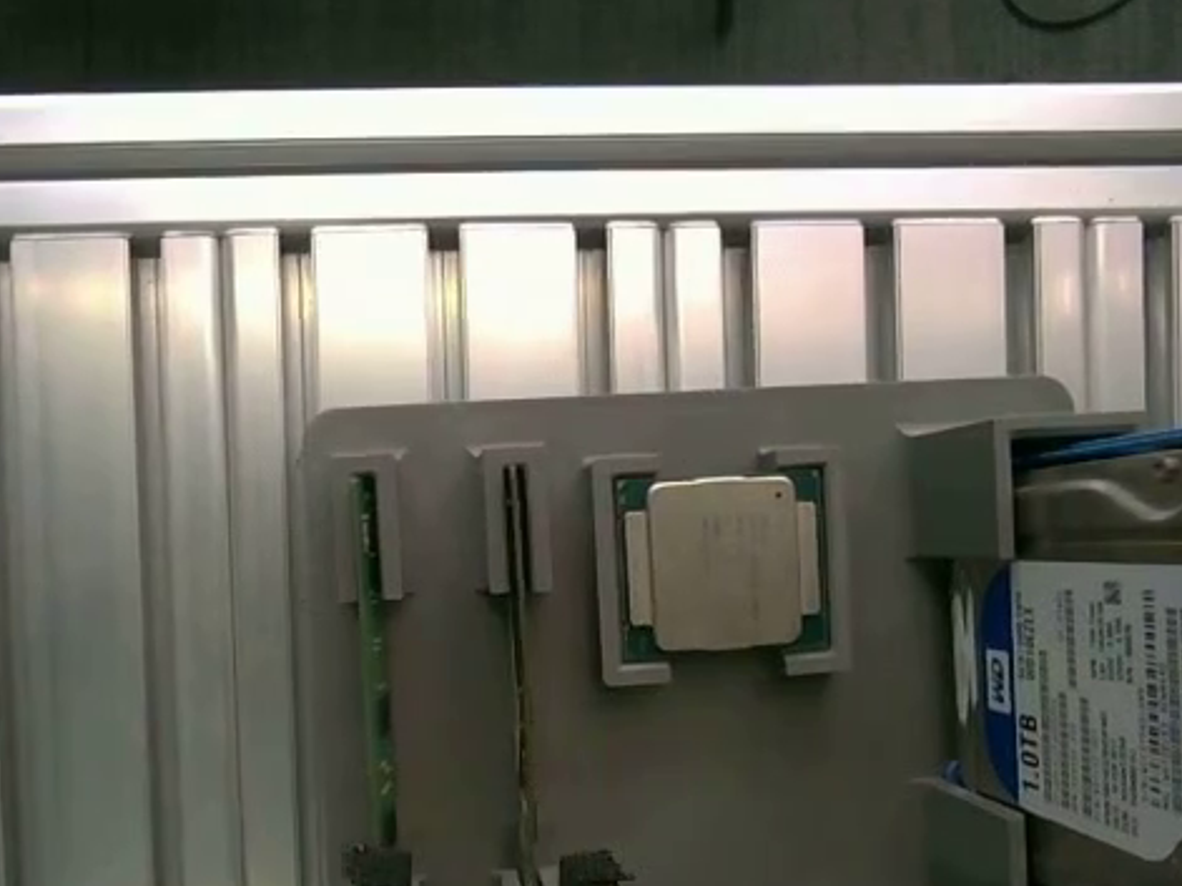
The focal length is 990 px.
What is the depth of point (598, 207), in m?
0.267
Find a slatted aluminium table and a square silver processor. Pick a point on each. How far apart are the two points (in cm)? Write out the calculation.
Slatted aluminium table: at (96, 588), depth ≈ 26.3 cm
Square silver processor: at (721, 568), depth ≈ 24.8 cm
Offset in the image plane ≈ 16.2 cm
Depth offset = 26.3 − 24.8 = 1.5 cm
Distance = √(offset in the image plane² + depth offset²) = √(16.2² + 1.5²) = 16.3 cm
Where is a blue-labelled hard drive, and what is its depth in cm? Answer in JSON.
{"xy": [1125, 709], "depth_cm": 19.8}
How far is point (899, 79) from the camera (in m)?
1.145
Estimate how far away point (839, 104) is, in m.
0.269
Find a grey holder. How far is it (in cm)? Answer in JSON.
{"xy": [450, 495], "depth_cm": 25.9}
